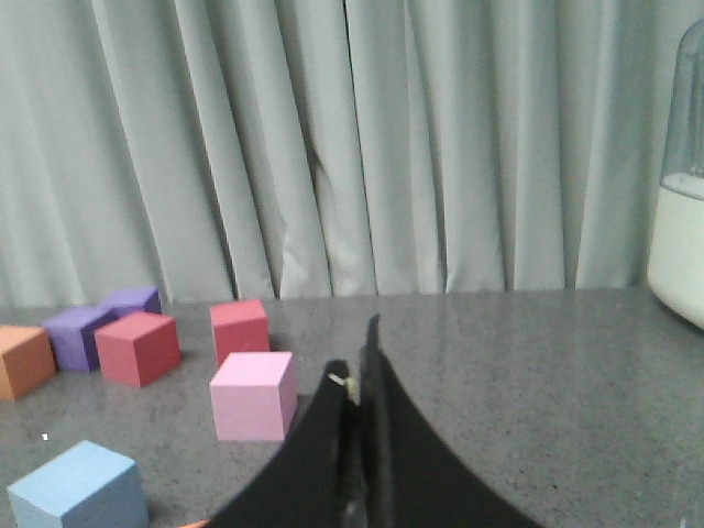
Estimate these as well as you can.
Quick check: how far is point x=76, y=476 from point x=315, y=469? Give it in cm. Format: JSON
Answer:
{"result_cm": 37.3}
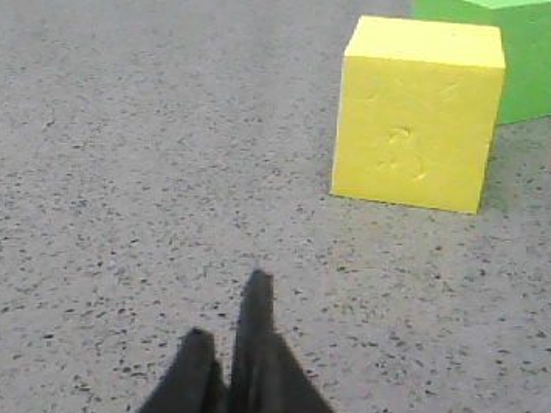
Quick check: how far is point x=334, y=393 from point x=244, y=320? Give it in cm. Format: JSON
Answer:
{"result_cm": 9.8}
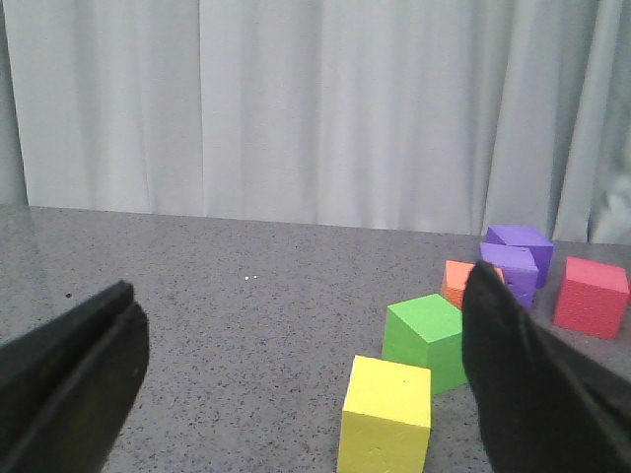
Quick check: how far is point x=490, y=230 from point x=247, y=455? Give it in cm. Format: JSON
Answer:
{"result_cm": 42.2}
